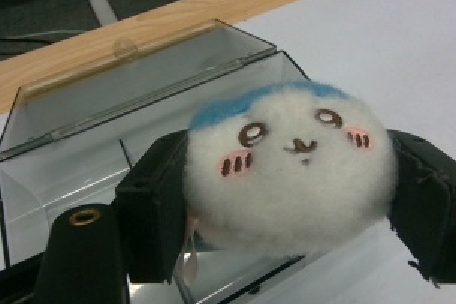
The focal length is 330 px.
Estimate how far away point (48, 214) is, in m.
0.20
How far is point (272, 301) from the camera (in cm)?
17.2
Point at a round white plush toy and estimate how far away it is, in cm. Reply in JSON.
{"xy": [290, 168], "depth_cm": 7.0}
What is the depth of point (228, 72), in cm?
21.4
